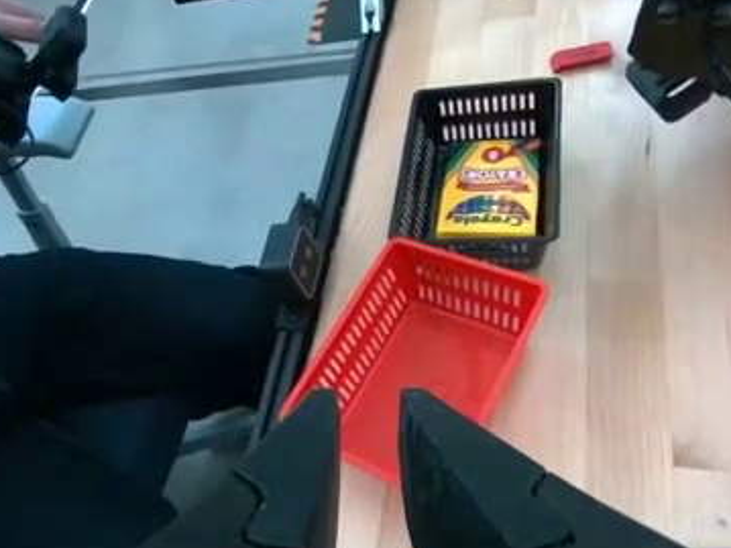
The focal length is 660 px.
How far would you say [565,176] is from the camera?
1.746ft

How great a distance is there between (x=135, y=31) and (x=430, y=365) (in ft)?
8.07

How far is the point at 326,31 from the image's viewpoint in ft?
7.19

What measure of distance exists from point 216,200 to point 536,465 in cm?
184.6

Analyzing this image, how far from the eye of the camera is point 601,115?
0.56 metres

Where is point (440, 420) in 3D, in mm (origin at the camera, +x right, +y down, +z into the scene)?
(10, 20, 91)

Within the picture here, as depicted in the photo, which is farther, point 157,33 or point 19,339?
point 157,33

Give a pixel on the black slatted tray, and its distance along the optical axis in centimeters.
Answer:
[422,131], 53.9 centimeters

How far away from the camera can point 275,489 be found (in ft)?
0.22

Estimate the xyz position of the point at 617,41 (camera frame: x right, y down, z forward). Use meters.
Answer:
(0.220, -0.203, 0.607)

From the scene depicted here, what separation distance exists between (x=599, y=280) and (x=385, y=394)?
168 millimetres

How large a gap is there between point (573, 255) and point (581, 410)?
0.12 metres

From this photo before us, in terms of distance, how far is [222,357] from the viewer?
0.84 meters

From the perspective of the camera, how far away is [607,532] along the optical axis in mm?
62

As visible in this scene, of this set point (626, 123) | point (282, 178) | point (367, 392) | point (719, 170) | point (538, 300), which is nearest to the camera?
point (538, 300)

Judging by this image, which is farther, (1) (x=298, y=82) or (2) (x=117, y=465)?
(1) (x=298, y=82)

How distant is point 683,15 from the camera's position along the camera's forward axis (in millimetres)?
351

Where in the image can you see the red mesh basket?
[428,341]

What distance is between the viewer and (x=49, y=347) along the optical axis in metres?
0.78
